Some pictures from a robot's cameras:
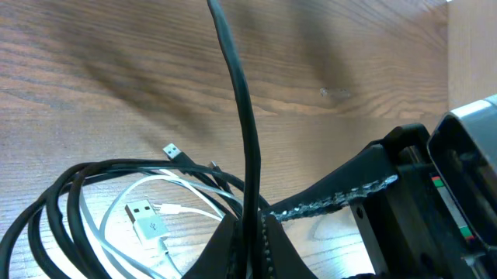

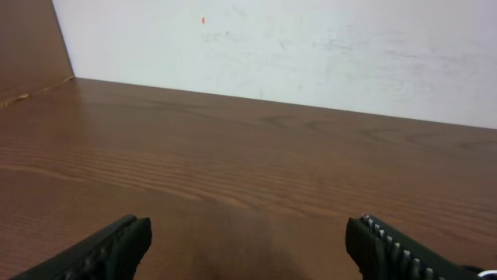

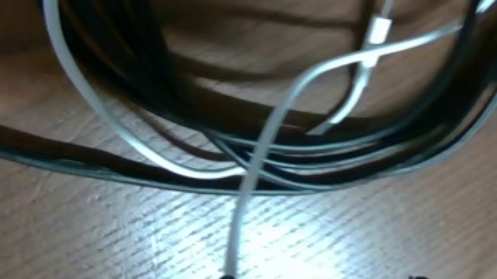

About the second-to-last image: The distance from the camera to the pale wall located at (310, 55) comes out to fifty-five centimetres.
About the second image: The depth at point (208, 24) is fifty-five centimetres.
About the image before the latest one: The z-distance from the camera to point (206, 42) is fifty-seven centimetres.
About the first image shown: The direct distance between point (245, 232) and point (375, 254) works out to eleven centimetres.
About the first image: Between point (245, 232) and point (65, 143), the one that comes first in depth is point (245, 232).
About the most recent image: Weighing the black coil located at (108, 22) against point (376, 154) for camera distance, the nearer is the black coil located at (108, 22).
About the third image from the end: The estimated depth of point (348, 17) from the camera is fifty centimetres.
